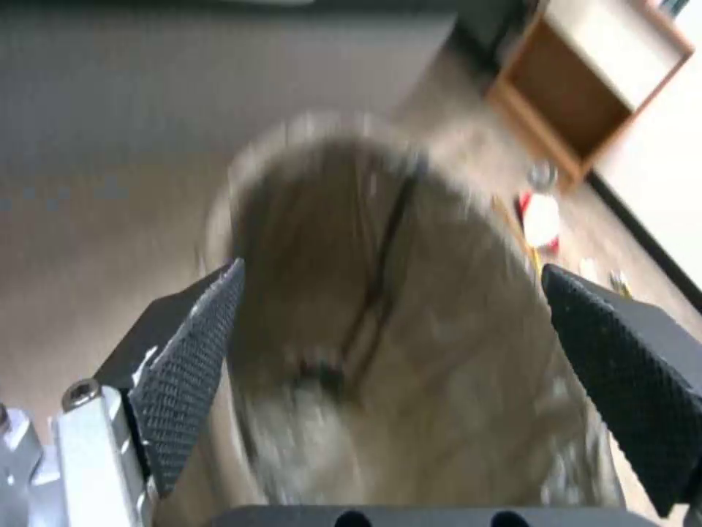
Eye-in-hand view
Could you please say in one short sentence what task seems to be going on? The gripper seems to be putting something into a lined bin or taking something out.
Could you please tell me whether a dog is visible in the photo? No, there's no dog.
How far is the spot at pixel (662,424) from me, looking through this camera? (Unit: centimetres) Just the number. 7.4
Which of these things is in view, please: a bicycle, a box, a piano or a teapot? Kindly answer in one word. Box
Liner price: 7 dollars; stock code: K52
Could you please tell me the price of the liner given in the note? 7 dollars
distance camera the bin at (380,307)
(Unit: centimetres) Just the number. 31.5
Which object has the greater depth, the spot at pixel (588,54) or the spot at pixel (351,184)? spot at pixel (588,54)
